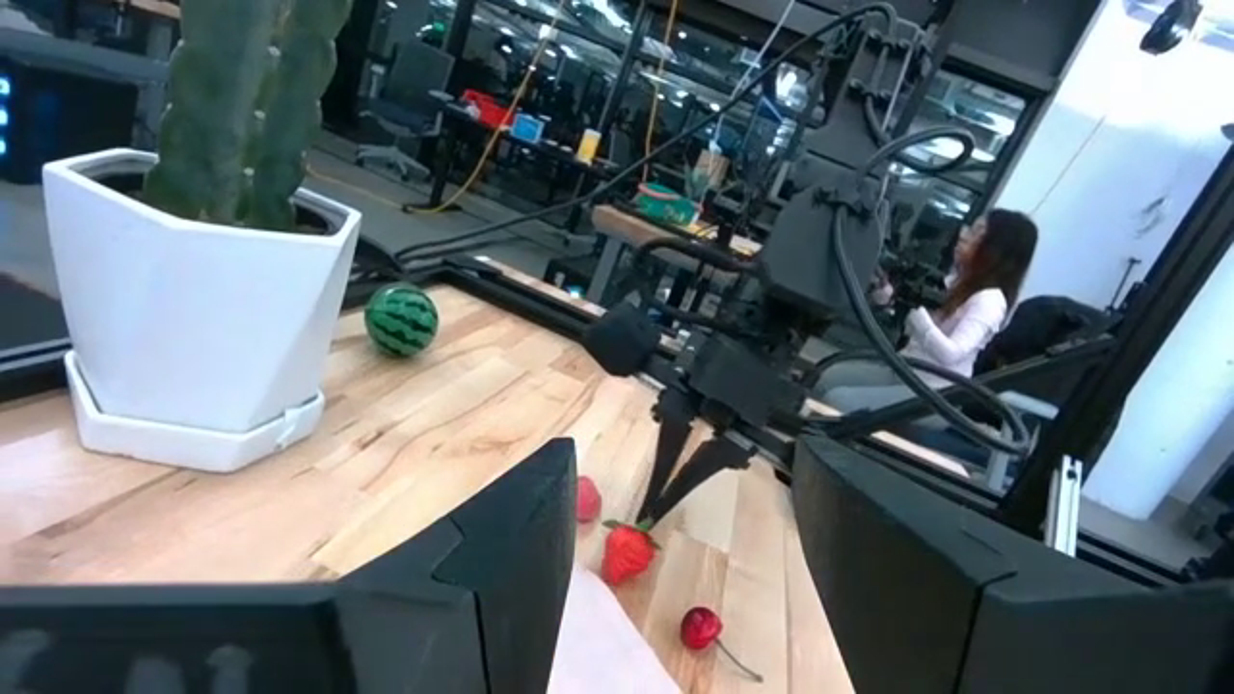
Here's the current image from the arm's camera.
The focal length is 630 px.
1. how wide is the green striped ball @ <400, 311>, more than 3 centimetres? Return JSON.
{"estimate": true}
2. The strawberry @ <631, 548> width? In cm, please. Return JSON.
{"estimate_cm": 3}
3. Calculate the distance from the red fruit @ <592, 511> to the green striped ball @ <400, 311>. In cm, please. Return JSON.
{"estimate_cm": 24}
